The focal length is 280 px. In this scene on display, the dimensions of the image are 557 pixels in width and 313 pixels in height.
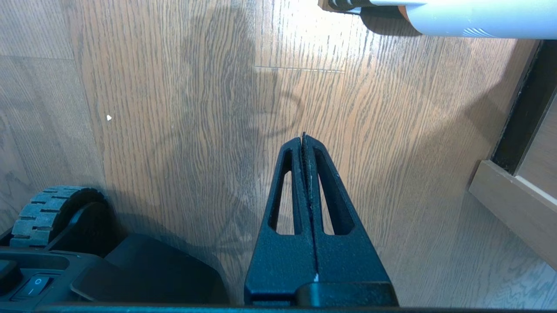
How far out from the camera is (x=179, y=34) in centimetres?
37.4

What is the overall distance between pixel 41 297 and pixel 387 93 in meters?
0.469

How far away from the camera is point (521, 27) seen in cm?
19.3

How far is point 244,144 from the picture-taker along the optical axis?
438mm

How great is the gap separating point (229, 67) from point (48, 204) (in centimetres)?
31.7

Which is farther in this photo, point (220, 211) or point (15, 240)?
point (220, 211)

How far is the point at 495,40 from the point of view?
1.212ft

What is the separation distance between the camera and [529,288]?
0.556 metres

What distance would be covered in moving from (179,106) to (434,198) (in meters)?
0.443

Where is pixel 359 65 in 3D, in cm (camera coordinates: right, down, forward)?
(11.2, -12.3, 38.9)

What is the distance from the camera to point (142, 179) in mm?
468

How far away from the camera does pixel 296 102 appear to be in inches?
16.17

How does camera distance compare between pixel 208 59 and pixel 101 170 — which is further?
pixel 101 170

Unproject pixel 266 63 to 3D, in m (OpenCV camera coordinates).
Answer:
(-0.018, -0.127, 0.389)

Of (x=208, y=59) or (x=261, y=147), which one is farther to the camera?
(x=261, y=147)

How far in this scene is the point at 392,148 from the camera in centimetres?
43.8

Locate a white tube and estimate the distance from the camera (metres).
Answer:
[456,18], 0.224 metres

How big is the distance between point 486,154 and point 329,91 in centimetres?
27.6
